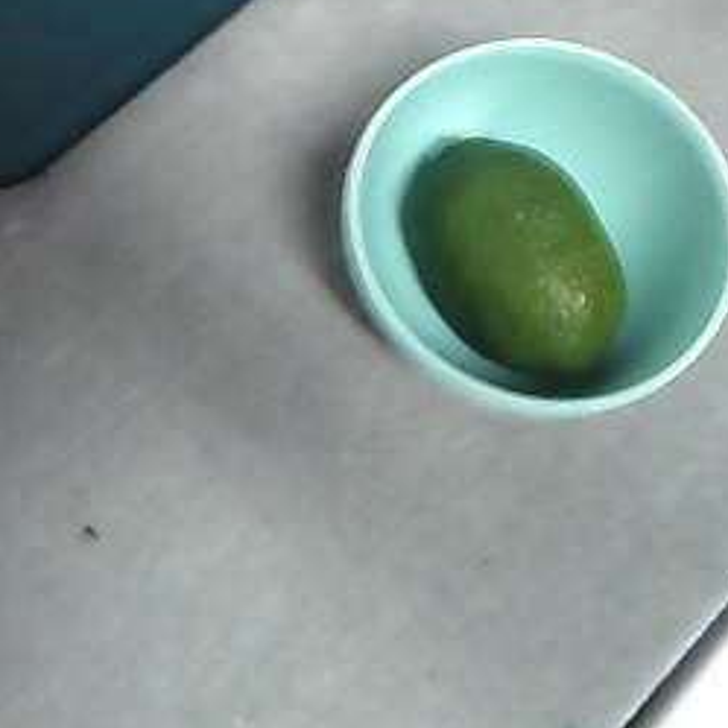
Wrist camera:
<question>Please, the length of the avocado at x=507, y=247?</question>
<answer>Somewhere around 0.082 m.</answer>
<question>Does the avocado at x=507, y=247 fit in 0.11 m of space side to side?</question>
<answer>Yes</answer>
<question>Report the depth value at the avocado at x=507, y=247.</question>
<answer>0.403 m, roughly.</answer>
